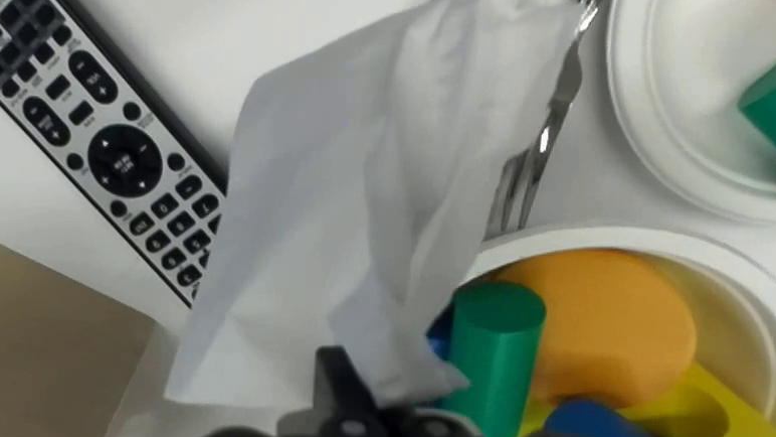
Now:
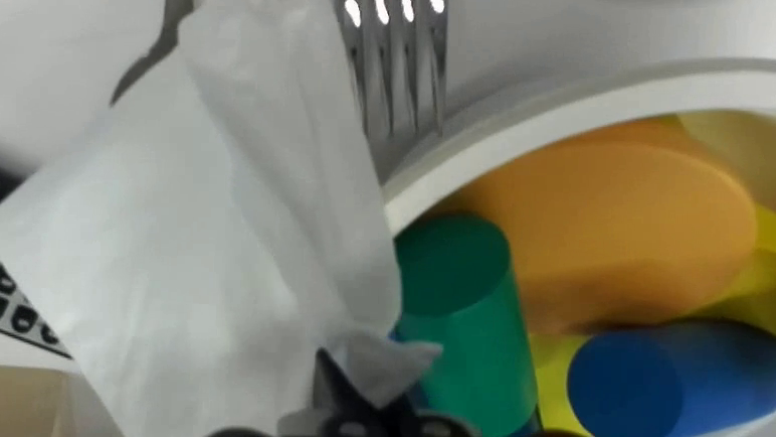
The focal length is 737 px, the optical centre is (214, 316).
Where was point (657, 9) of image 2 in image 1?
[669, 210]
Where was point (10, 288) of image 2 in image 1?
[179, 231]
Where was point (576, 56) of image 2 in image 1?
[611, 221]
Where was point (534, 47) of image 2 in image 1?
[587, 205]
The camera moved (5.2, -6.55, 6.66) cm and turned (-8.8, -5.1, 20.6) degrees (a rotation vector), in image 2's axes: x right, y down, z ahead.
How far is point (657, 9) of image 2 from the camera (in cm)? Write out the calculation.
Match in image 1: (669, 210)
Lens distortion: small
Corrected for the turn = (669, 210) rotated by (8.8, 5.1, -20.6) degrees = (695, -104)
Shift in y = -104 - 9 = -113 px
Pixels from centre = -104 - 316 = -420 px
Depth = (focal length × move down - pixels from centre × move ahead) / shift = (737 × (-6.55) - (-420) × 6.66) / (-113) = (-4827.35 - (-2797.2)) / (-113) = -2030.15 / (-113) = 18.0 cm
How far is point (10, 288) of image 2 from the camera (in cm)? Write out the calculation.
Match in image 1: (179, 231)
Lens distortion: small
Corrected for the turn = (179, 231) rotated by (8.8, 5.1, -20.6) degrees = (194, 123)
Shift in x = 194 - 10 = 184 px
Pixels from centre = 194 - 214 = -20 px
Depth = (focal length × move right - pixels from centre × move ahead) / shift = (737 × 5.2 - (-20) × 6.66) / 184 = (3832.4 - (-133.2)) / 184 = 3965.6 / 184 = 21.6 cm
